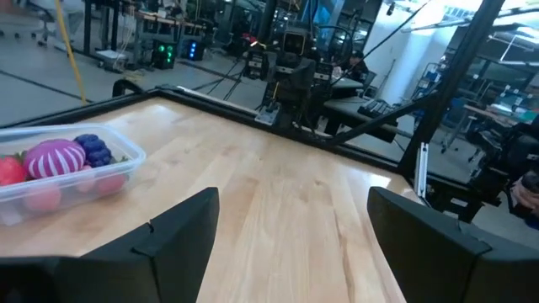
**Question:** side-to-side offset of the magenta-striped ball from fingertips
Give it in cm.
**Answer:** 24.5 centimeters left.

